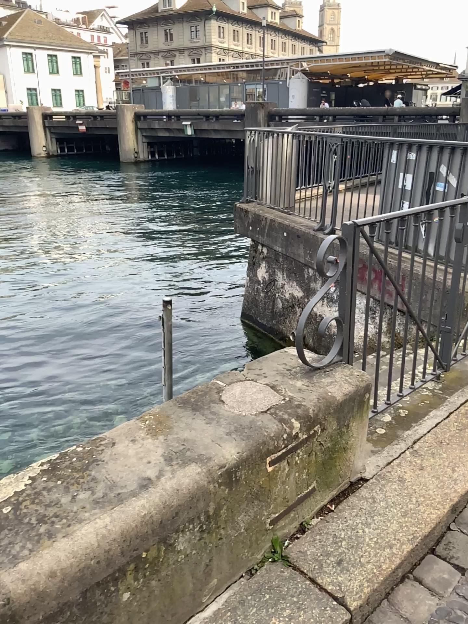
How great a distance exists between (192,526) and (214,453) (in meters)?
0.21

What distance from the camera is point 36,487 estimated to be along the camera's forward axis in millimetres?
1418

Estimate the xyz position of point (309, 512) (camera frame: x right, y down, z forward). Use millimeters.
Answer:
(288, 777, 1955)

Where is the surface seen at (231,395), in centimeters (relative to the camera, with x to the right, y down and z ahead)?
(-1, 33, 190)

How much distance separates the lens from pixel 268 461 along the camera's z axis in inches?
67.0

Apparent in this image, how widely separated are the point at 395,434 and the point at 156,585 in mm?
1431

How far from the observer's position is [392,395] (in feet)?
9.16

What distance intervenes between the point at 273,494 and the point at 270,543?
176mm

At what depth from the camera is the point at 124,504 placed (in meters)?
1.36

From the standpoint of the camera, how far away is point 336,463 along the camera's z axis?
2.06 m

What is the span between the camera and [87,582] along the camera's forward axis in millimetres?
1251

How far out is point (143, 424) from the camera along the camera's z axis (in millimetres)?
1706

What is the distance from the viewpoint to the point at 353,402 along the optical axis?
2031 millimetres

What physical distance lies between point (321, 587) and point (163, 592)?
1.74 ft

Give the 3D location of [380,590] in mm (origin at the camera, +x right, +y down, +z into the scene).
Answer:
(490, 948, 1731)

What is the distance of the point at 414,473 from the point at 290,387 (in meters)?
0.72

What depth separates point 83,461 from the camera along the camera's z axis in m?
1.53
